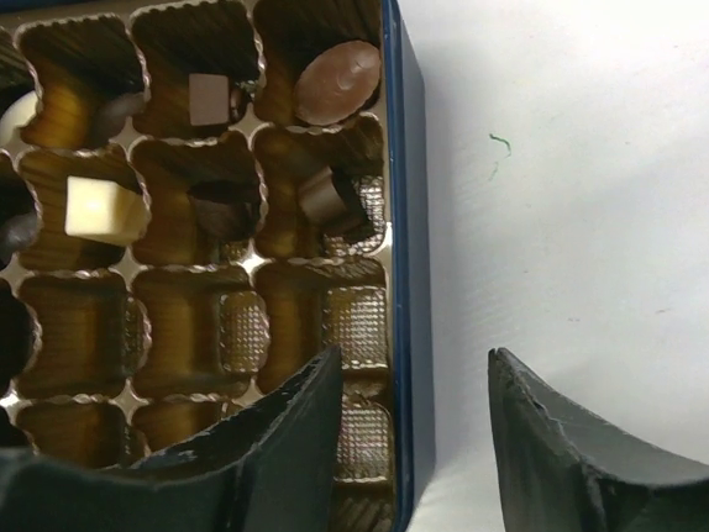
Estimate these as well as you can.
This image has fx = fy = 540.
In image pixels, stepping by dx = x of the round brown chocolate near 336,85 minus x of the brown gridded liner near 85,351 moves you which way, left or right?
right
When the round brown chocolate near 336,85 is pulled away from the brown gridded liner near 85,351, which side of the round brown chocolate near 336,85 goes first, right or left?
right
